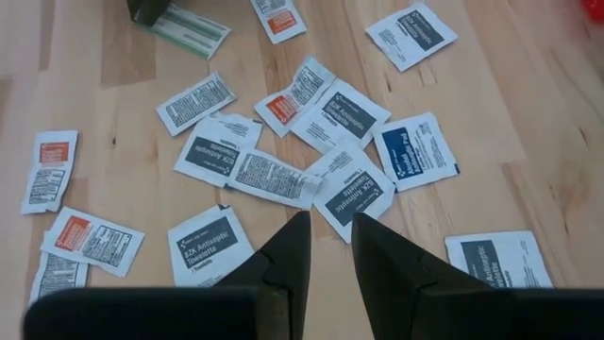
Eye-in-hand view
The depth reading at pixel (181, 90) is 24.2 centimeters.
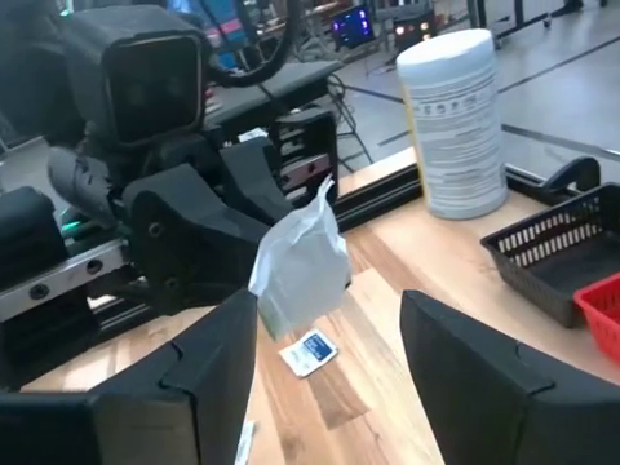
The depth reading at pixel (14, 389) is 14.1 centimeters.
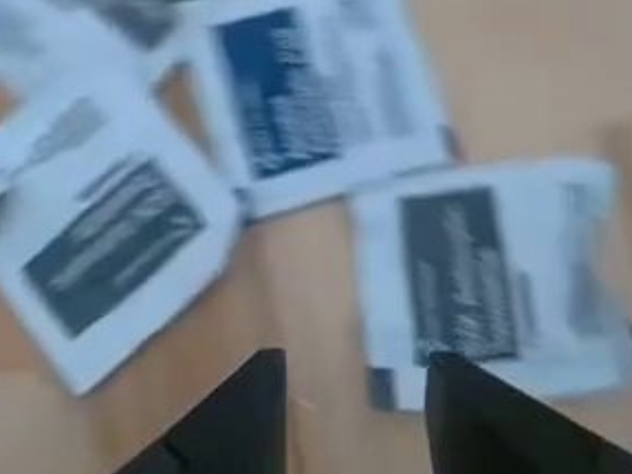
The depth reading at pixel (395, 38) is 16.0 centimeters.
